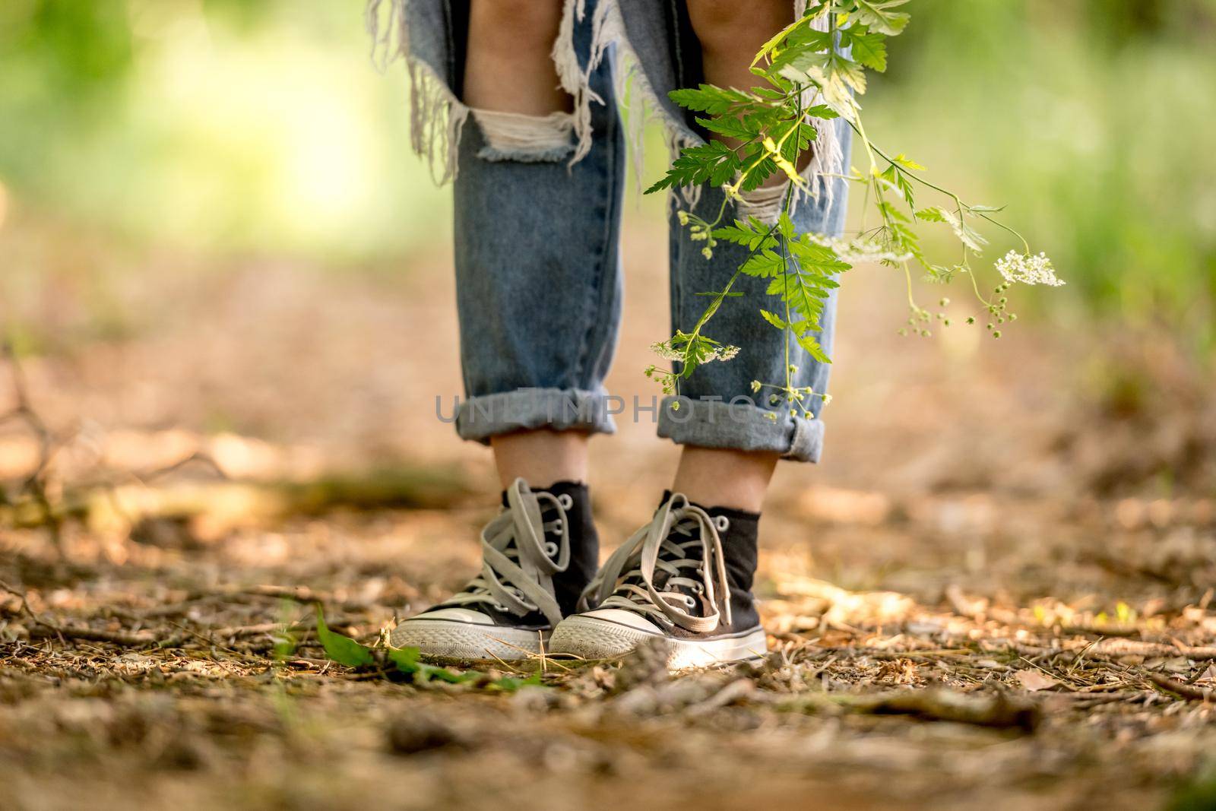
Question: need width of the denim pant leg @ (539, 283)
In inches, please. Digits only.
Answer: 7.1

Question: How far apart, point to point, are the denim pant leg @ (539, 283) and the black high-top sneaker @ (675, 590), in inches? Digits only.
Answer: 14.9

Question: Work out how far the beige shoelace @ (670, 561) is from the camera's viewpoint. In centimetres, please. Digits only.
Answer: 163.0

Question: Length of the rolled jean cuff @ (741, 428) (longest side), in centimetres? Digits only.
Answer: 17.3

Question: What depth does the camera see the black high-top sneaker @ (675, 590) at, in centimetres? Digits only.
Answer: 161.5

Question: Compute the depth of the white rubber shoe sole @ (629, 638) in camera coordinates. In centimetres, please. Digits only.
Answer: 156.3

